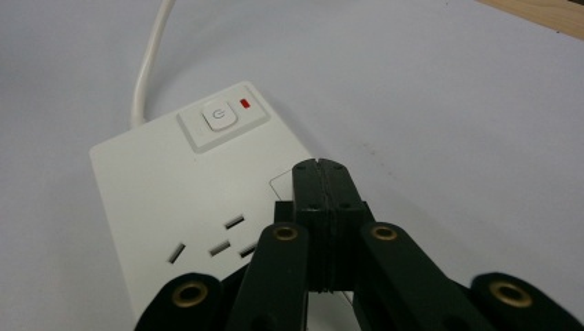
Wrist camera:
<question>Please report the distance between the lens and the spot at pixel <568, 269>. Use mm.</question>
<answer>I'd say 123 mm.</answer>
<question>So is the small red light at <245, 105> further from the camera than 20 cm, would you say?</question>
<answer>no</answer>
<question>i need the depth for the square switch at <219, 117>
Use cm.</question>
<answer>Looks like 14.0 cm.</answer>
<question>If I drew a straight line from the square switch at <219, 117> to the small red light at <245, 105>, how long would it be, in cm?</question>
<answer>1.4 cm or so.</answer>
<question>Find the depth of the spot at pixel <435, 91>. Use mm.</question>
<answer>183 mm.</answer>
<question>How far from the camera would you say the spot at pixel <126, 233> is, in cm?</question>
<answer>About 11.3 cm from the camera.</answer>
